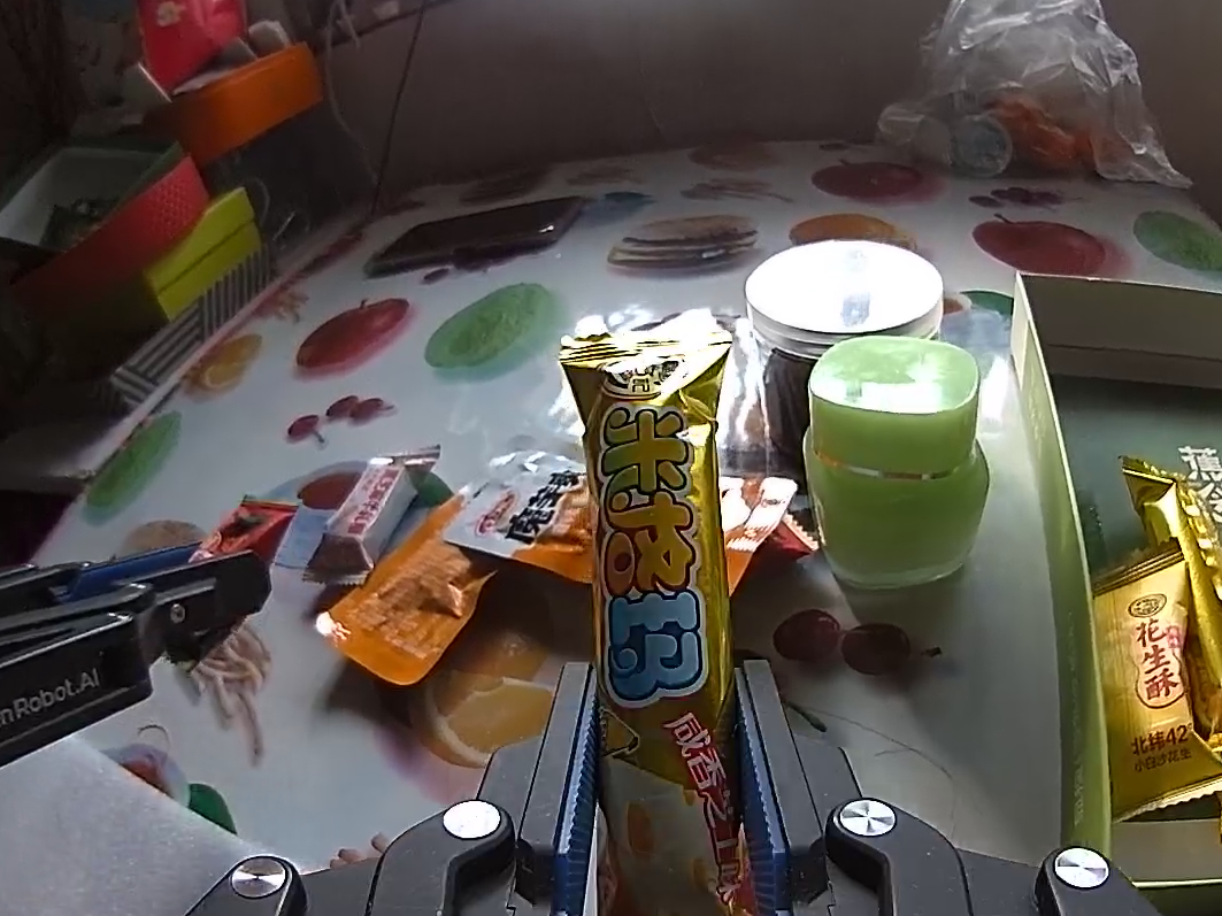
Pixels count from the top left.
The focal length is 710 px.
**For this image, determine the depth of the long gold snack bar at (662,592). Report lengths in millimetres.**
113 mm

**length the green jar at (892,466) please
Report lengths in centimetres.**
7.5 cm

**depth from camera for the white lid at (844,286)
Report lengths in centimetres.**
23.1 cm

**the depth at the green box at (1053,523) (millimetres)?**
197 mm

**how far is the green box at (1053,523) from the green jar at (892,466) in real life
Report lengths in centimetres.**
6.8 cm

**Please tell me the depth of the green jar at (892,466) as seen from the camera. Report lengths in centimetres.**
17.8 cm

